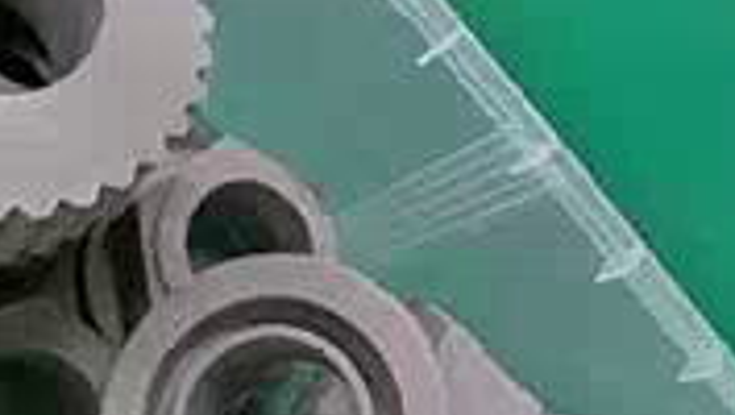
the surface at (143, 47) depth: 207 millimetres
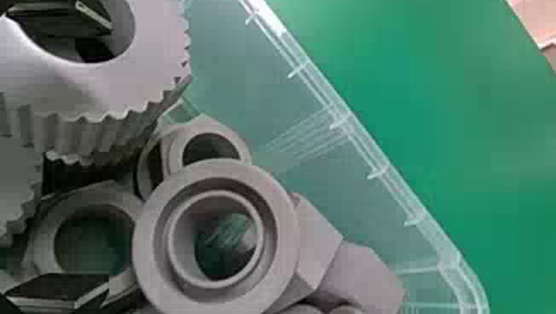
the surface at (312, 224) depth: 278 millimetres
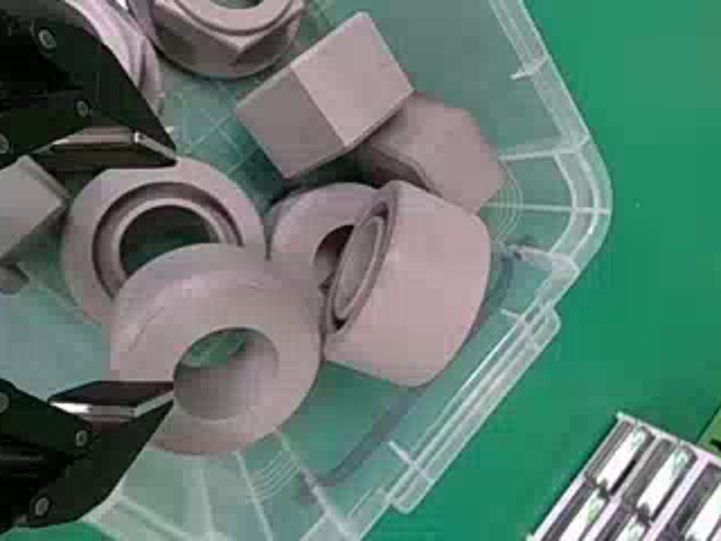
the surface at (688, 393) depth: 554 millimetres
